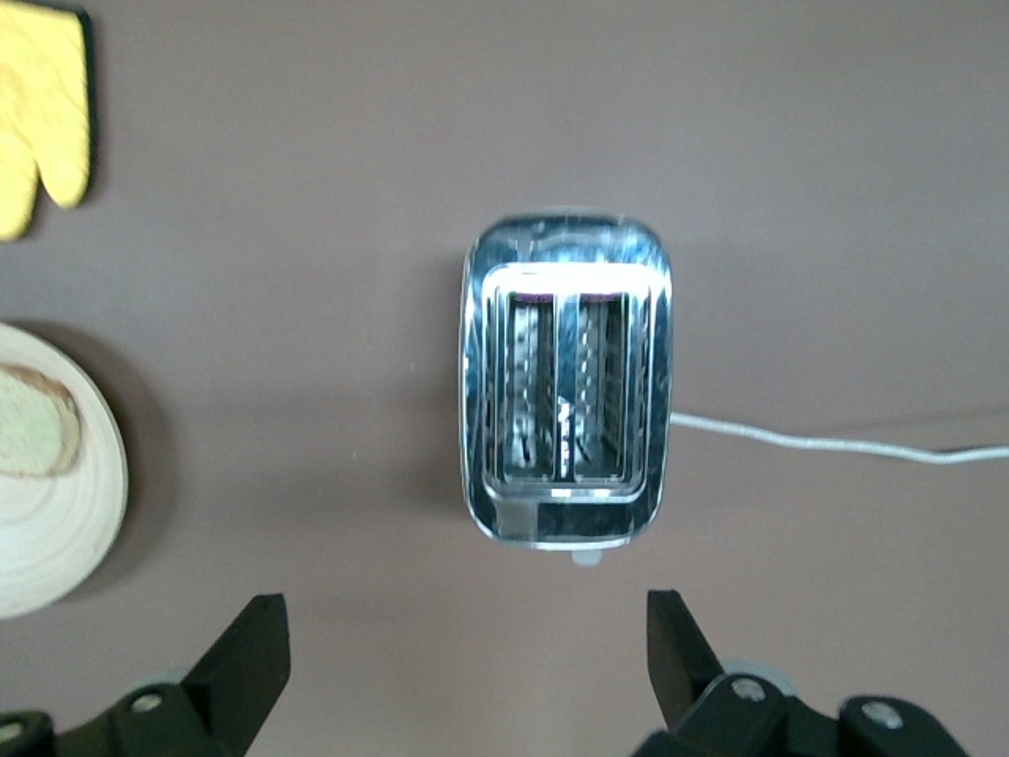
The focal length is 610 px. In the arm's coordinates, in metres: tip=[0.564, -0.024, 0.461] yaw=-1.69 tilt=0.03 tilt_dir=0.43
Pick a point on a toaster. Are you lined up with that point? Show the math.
Toaster: pixel (568, 380)
Going straight down, the gripper lands at: (496, 427)
Offset right in the image ≈ 0.053 m
Offset up in the image ≈ 0.034 m
Image right, in the arm's axes = (cos(yaw), sin(yaw)) = (cos(-1.69), sin(-1.69)) = (-0.119, -0.993)
Image up, in the arm's axes = (-sin(yaw), cos(yaw)) = (0.993, -0.119)
Move = offset right · image right + offset up · image up = 0.053 · (-0.119, -0.993) + 0.034 · (0.993, -0.119) = (0.027, -0.057) m
Goal = tip + move = (0.564, -0.024) + (0.027, -0.057) = (0.591, -0.081) m
Length of the move = √(0.027² + (-0.057)²) = 0.063 m
Lined up (within 0.02 m)? 0.063 ≥ 0.02, so no
